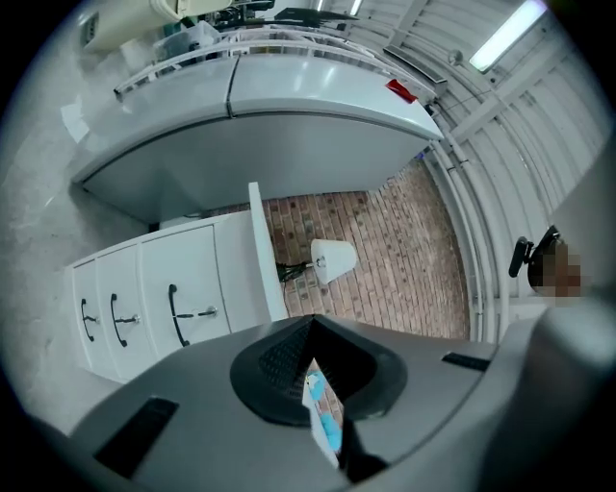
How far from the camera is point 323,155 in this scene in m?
0.528

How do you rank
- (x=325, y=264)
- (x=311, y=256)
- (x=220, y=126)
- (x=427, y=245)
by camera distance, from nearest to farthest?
(x=220, y=126) → (x=325, y=264) → (x=311, y=256) → (x=427, y=245)

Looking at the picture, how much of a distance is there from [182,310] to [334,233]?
2.607ft

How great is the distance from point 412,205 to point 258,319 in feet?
4.538

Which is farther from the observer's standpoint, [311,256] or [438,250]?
[438,250]

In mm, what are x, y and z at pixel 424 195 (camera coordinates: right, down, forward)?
(1121, -454, 1179)

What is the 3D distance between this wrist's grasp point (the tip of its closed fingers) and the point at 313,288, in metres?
0.695

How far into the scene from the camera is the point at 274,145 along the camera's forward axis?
1.412 ft

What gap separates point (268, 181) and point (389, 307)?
103.0cm

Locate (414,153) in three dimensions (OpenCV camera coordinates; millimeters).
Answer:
(520, -445, 571)

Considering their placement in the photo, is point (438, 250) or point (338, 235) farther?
point (438, 250)

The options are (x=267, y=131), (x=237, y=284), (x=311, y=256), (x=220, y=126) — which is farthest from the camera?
(x=311, y=256)

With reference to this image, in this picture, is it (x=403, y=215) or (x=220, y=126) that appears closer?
(x=220, y=126)

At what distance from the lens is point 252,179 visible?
0.575m

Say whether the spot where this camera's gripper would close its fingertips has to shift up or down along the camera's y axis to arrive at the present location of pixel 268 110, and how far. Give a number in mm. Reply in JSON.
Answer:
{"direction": "up", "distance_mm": 400}

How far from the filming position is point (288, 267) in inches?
25.05

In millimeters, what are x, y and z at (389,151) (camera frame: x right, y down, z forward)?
(355, -409, 548)

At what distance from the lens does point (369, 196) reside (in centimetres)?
100.2

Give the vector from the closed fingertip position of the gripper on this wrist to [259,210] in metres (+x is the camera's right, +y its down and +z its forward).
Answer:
(-0.081, -0.097, 0.089)

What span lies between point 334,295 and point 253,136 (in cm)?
81.4

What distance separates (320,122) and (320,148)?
11.8cm

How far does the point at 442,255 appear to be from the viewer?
1059 mm

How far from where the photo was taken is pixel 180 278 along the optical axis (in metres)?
0.204

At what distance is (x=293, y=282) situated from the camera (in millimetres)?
759

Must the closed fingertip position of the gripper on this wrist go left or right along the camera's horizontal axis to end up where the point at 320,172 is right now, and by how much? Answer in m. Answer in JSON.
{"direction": "right", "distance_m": 0.036}

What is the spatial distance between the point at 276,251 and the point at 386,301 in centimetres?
75.9

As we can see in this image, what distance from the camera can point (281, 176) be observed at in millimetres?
610
